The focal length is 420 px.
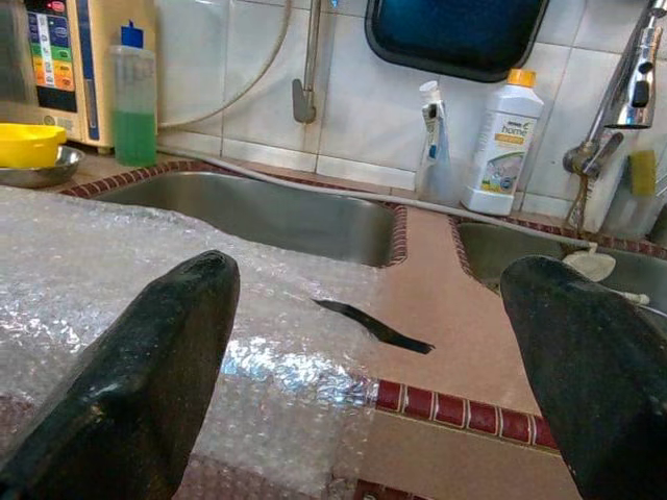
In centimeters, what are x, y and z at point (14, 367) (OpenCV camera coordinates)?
(-20.1, 7.7, 26.3)

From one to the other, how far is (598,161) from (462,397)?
541mm

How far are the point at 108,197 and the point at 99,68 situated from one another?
0.671ft

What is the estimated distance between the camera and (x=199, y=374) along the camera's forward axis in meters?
0.07

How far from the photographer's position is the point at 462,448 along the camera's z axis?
0.25m

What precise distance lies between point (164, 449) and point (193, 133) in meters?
0.82

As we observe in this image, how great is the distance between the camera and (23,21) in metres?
0.60

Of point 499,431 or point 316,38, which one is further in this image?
point 316,38

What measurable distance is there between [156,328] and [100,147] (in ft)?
2.34

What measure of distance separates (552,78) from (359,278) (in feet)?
1.77

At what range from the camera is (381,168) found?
0.77m

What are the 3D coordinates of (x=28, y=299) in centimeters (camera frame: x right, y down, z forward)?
(-20.0, 3.6, 27.5)

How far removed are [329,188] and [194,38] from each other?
0.37 metres

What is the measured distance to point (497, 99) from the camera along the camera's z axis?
0.64 metres

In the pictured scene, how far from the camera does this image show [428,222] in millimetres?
605

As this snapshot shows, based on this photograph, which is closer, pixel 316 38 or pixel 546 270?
pixel 546 270

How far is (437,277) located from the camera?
0.43 metres

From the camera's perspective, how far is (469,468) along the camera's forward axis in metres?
0.25

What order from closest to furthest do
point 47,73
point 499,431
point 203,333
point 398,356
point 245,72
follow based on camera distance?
point 203,333
point 499,431
point 398,356
point 47,73
point 245,72

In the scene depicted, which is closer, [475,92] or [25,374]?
[25,374]

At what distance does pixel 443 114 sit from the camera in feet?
2.02

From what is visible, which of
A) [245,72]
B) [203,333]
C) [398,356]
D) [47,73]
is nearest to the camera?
[203,333]

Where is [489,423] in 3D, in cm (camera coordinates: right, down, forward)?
(9.3, 10.6, 24.7)
